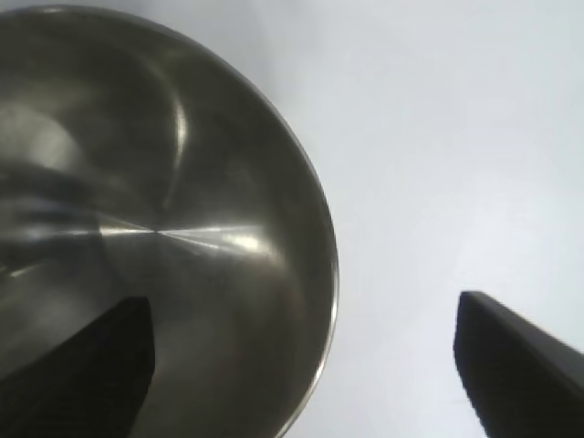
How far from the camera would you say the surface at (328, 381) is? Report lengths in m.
0.291 meters
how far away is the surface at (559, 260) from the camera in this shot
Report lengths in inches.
11.3 inches
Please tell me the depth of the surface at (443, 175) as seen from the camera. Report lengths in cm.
28.3 centimeters
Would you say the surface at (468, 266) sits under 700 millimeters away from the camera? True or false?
True
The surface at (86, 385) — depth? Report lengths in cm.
8.7 centimeters
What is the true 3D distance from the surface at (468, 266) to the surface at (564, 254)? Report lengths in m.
0.058 meters
